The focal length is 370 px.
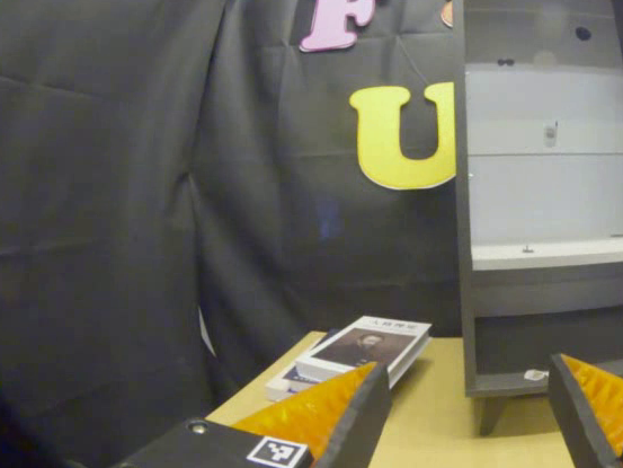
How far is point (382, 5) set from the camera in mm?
957

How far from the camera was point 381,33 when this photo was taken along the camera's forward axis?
959 millimetres

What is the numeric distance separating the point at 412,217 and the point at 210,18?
1.10 meters

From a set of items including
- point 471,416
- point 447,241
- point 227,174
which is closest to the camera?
point 471,416

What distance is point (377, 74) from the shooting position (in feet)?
3.15

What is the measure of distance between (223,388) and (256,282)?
49.9 cm

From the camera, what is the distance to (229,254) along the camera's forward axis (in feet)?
3.80

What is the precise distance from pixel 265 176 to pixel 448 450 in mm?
930

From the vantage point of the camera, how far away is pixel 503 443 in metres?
0.44

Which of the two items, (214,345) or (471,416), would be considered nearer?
(471,416)

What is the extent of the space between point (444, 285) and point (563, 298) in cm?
35.6

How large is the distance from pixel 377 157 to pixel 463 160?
566 mm

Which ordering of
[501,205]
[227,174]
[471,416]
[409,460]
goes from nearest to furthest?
[409,460] < [471,416] < [501,205] < [227,174]

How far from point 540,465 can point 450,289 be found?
0.62 meters

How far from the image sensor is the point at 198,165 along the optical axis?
45.52 inches

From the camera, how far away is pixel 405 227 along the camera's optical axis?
94.8 centimetres

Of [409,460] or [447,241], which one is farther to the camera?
[447,241]

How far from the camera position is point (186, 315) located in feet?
3.49

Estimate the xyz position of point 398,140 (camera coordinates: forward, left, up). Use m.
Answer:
(0.939, -0.230, 0.292)

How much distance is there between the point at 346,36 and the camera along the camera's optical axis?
39.30 inches

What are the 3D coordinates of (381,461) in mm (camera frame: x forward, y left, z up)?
(469, -58, -413)

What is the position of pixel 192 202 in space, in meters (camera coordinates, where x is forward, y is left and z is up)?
(1.131, 0.399, 0.099)

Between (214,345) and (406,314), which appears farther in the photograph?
(214,345)
